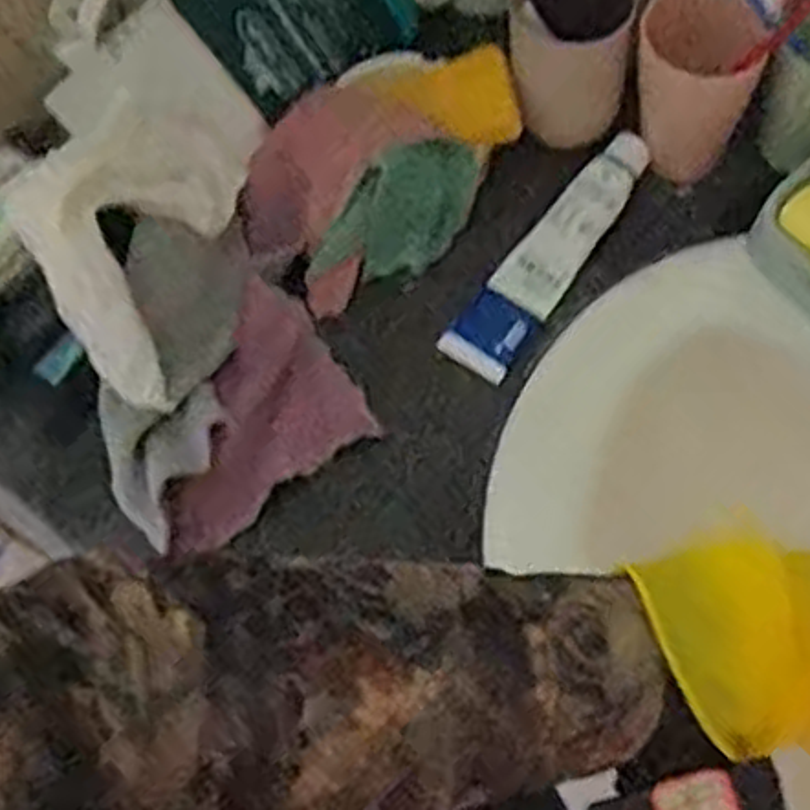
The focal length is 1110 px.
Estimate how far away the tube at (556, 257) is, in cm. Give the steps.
Endpoints: (633, 134), (465, 368)
True size ~ 17.0 cm
Size in the image = sqrt((633 - 465)**2 + (368 - 134)**2) = 288 px
Depth = focal length * true size / size in the image = 1110 * 17.0 / 288 = 65.5 cm
